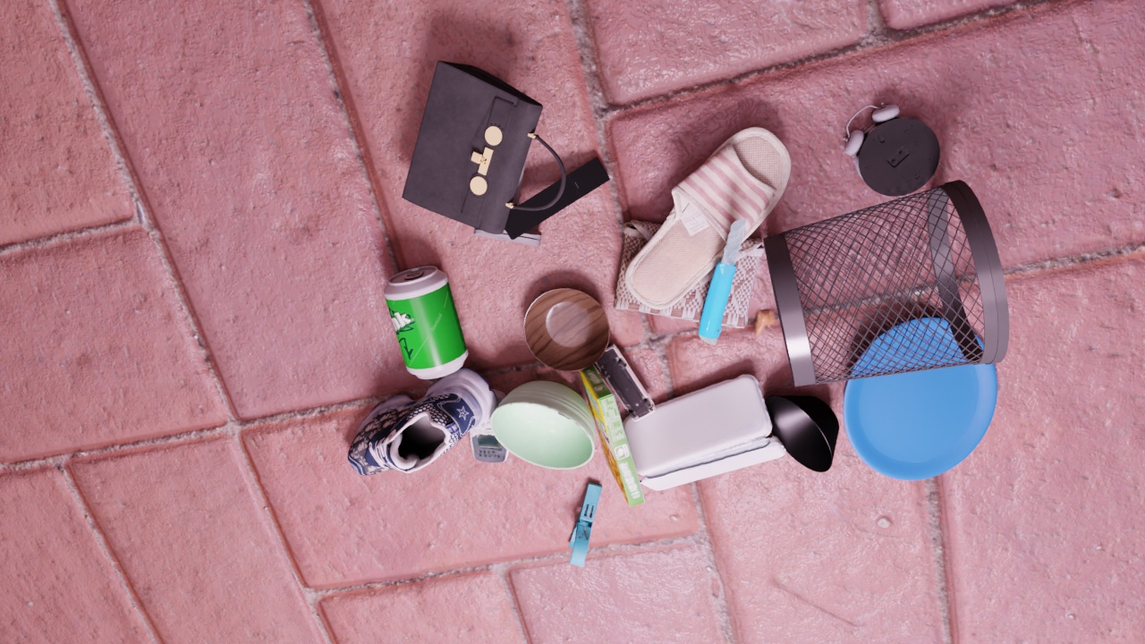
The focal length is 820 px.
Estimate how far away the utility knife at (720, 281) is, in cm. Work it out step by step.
Edges: (737, 219), (706, 342)
Real span parallel to the image plane ≈ 15.9 cm
Span in the image = √((737 − 706)² + (342 − 219)²) = 127 px
Distance = focal length × real span / span in the image = 820 × 15.9 / 127 = 102.7 cm
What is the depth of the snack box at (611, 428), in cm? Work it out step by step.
Edges: (590, 366), (636, 505)
Real span parallel to the image plane ≈ 20.2 cm
Span in the image = √((636 − 590)² + (505 − 366)²) = 146 px
Distance = focal length × real span / span in the image = 820 × 20.2 / 146 = 113.5 cm
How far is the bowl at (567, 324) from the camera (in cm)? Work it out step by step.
Edges: (524, 329), (610, 329)
Real span parallel to the image plane ≈ 11.8 cm
Span in the image = 610 − 524 = 86 px
Distance = focal length × real span / span in the image = 820 × 11.8 / 86 = 112.5 cm
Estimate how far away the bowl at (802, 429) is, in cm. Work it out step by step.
Edges: (811, 395), (811, 470)
Real span parallel to the image plane ≈ 10.2 cm
Span in the image = 470 − 395 = 75 px
Distance = focal length × real span / span in the image = 820 × 10.2 / 75 = 111.5 cm
